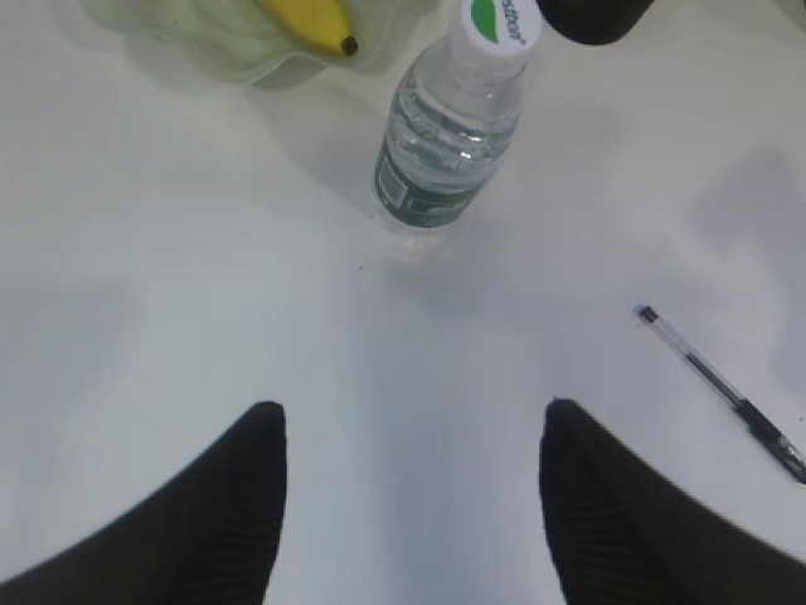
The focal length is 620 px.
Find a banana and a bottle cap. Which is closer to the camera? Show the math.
Banana: at (317, 22), depth: about 35.1 cm
Bottle cap: at (494, 34), depth: about 22.0 cm
Compare the depths: 22.0 < 35.1
Closer to the camera: bottle cap
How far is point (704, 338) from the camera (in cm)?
40.1
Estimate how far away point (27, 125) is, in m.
0.359
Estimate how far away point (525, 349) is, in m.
0.378
